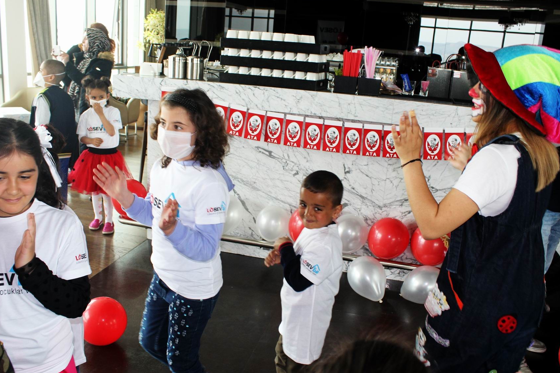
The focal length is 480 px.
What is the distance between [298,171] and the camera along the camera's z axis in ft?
11.8

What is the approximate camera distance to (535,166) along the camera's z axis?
4.07ft

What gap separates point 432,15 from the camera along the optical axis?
6679 millimetres

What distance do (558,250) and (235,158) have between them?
2.43m

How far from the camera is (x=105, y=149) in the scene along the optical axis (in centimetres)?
402

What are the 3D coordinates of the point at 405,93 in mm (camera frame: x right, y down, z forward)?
(908, -672, 3540)

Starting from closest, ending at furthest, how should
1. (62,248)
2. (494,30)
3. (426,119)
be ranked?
(62,248) → (426,119) → (494,30)

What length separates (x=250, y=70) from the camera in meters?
3.47

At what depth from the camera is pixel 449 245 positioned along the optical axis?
1.30m

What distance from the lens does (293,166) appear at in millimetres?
3586

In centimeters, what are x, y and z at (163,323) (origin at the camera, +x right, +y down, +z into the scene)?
(-45, 53, 186)

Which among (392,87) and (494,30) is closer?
(392,87)

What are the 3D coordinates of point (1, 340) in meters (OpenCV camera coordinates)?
(-0.74, 0.41, 1.26)

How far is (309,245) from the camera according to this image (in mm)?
1862

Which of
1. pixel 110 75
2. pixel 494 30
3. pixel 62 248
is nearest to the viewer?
pixel 62 248

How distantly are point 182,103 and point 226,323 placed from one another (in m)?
1.58

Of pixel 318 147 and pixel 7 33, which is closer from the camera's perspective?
pixel 318 147

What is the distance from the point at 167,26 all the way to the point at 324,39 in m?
3.31

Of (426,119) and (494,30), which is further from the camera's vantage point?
(494,30)

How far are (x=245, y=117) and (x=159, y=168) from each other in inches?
64.2

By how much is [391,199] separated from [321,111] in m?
0.81

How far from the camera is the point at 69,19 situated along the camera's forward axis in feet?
30.3

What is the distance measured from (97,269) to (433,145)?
2.51 meters
